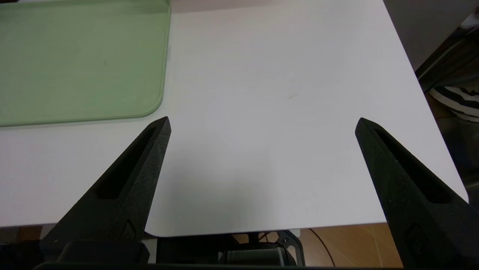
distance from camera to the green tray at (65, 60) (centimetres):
41.4
